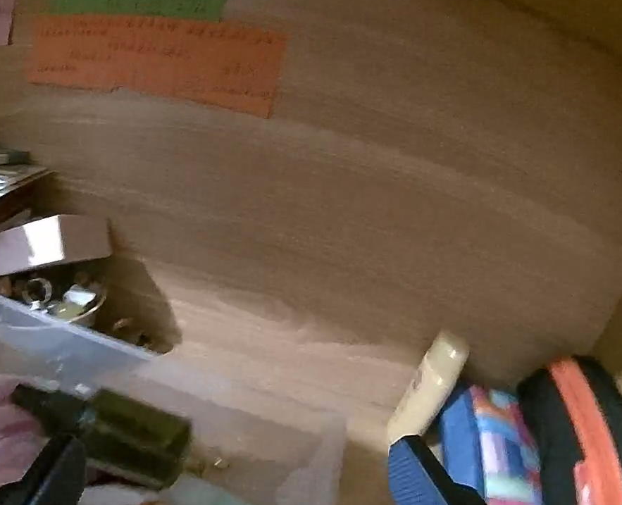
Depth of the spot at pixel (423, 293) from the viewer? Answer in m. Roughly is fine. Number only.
0.33
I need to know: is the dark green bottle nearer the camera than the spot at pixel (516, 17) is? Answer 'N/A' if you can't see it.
Yes
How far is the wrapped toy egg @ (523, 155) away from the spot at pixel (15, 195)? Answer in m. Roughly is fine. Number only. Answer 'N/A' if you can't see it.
N/A
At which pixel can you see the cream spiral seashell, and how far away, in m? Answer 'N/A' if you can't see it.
N/A
